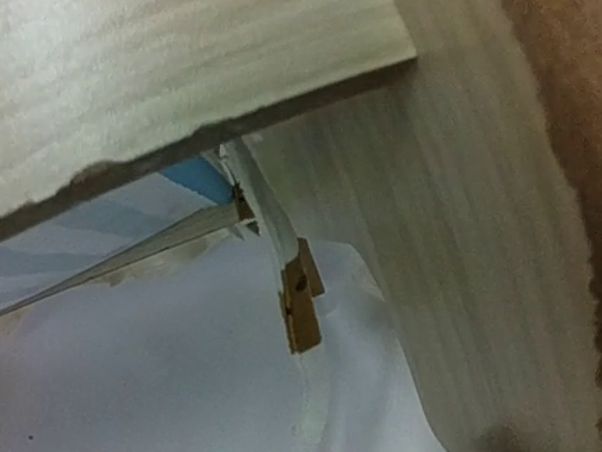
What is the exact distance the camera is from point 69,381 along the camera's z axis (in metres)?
0.381

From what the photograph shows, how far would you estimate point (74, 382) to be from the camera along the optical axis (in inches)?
14.91

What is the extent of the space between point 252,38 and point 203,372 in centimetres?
33.9

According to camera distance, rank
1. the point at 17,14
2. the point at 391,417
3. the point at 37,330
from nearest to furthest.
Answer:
the point at 17,14 < the point at 391,417 < the point at 37,330

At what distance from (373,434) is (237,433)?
0.093m

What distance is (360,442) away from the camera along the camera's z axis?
0.904 ft

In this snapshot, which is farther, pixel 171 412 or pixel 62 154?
pixel 171 412

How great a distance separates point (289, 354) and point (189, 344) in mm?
90

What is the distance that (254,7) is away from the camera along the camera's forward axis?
52 mm

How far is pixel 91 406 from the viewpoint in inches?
13.83

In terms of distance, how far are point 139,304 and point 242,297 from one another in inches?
4.42

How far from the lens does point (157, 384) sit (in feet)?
1.169

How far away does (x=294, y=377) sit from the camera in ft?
1.095

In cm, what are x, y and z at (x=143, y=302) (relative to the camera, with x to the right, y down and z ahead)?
(-15.4, 7.5, 44.9)

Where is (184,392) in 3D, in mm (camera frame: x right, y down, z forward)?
(-89, 126, 343)

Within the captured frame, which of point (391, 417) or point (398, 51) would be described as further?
point (391, 417)

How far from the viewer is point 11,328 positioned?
47.3cm
